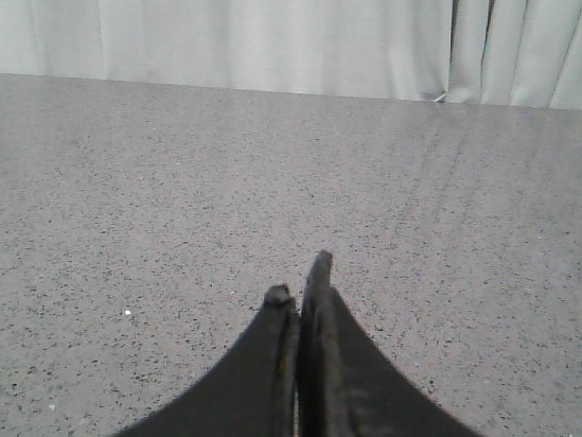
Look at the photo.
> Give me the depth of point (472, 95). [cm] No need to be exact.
about 83 cm
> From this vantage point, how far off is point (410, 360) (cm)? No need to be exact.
about 34 cm
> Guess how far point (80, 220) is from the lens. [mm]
about 451 mm
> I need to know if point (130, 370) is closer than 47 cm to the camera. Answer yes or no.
yes
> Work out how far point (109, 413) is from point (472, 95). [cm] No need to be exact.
about 73 cm
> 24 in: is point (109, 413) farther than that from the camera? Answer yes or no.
no
